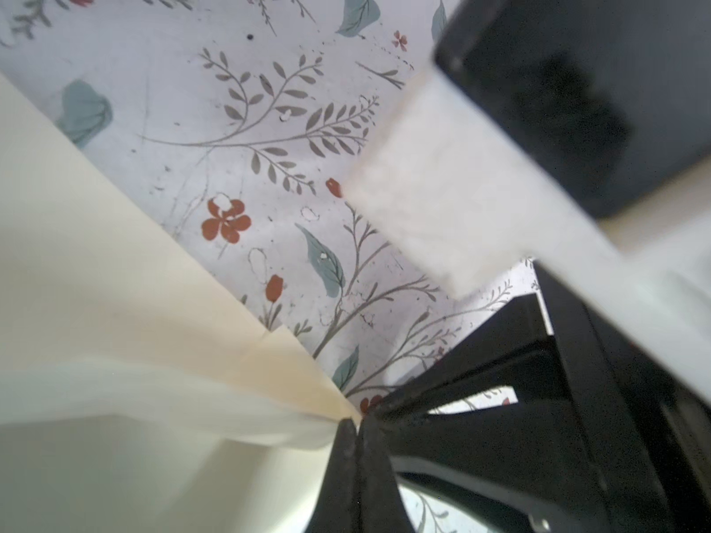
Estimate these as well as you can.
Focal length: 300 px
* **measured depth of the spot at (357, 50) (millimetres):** 147
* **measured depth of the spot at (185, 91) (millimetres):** 108
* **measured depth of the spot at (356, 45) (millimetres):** 147
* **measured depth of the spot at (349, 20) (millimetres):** 147
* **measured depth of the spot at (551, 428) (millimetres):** 70
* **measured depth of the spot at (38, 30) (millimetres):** 90
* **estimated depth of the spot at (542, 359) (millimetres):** 88
